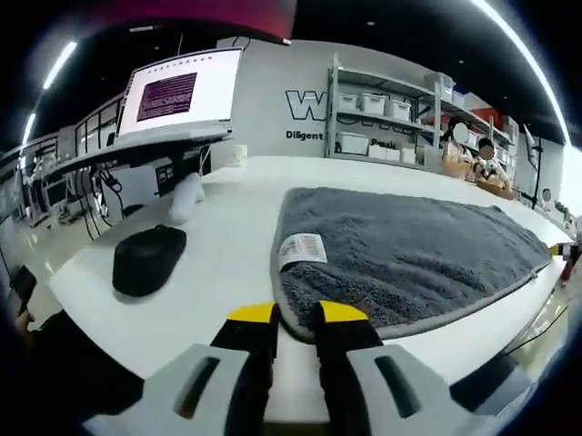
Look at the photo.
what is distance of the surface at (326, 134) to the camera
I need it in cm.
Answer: 262.4 cm.
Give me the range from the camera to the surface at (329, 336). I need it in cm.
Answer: 7.2 cm.
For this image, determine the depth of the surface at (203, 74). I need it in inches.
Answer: 13.1 in.
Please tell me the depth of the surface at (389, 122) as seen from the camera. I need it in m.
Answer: 2.476 m.
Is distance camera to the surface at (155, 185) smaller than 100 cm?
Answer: No.
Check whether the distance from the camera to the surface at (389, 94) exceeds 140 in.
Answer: No.
